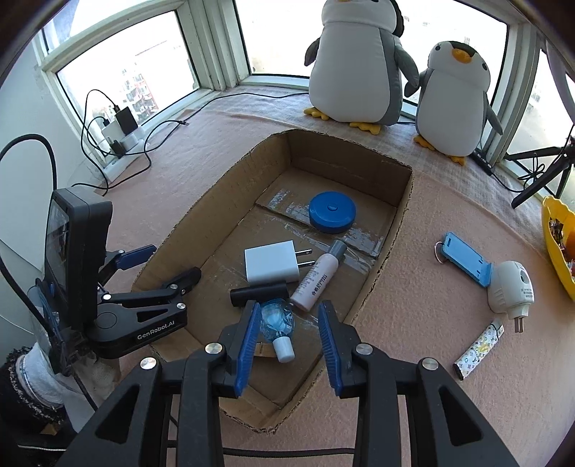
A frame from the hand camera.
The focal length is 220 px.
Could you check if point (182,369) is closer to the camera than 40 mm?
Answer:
No.
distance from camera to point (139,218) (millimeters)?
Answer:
287 mm.
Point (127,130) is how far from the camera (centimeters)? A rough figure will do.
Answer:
35 cm.
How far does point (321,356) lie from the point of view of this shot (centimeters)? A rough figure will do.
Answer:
17 cm.
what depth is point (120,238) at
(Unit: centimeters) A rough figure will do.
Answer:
27 cm.
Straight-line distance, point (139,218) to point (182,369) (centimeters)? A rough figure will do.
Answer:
31 cm.
